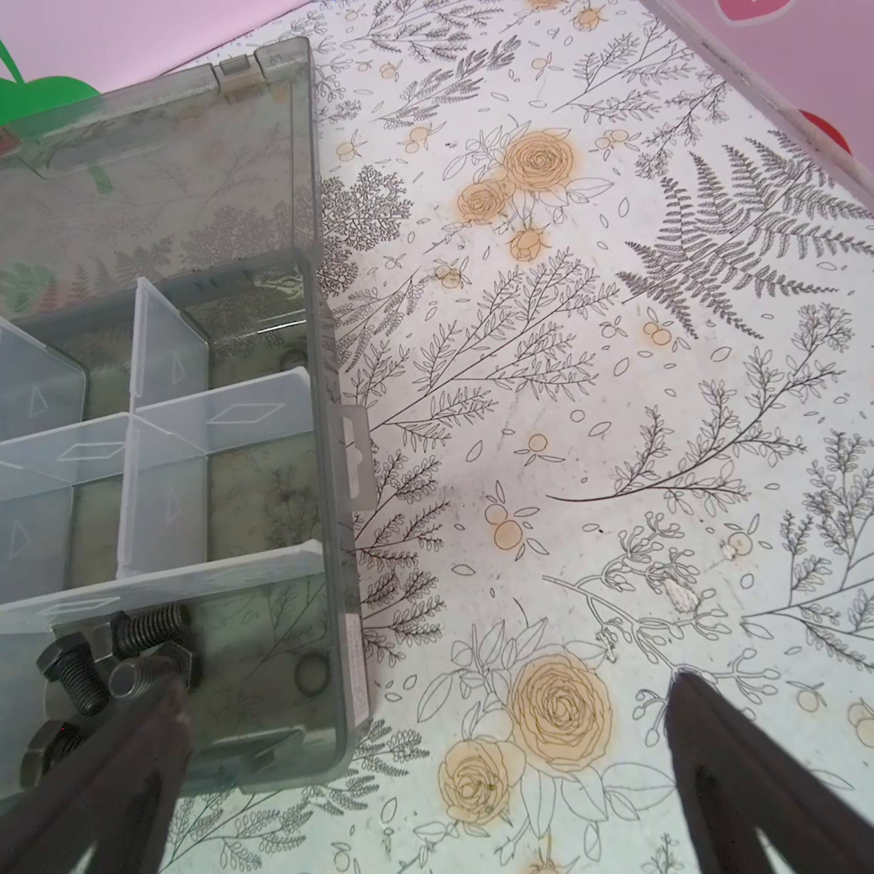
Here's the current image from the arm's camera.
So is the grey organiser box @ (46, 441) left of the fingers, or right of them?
Left.
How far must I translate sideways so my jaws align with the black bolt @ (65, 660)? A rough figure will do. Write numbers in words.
Left: sixteen centimetres.
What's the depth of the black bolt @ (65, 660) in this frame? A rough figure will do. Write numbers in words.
Twenty-one centimetres.
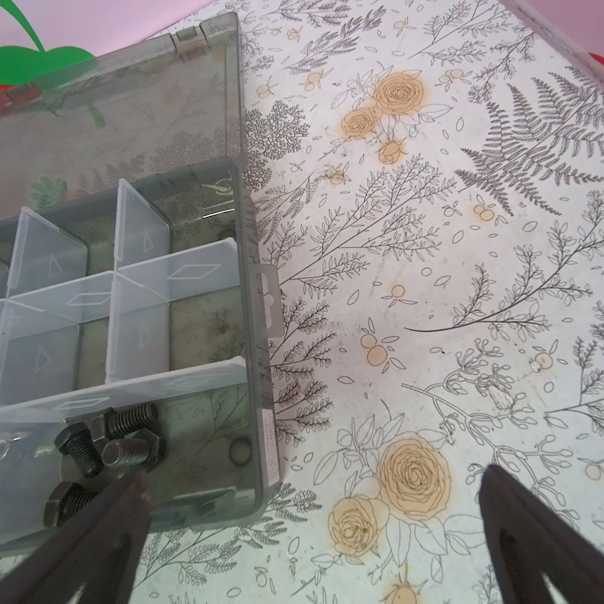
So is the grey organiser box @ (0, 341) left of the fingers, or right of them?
Left.
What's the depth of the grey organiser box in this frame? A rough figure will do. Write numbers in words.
Twenty centimetres.
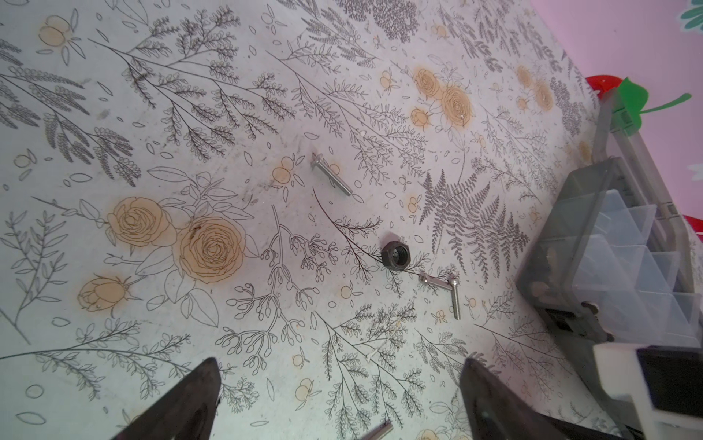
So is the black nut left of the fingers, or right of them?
Right.
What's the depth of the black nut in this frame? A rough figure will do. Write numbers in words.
Twenty centimetres.
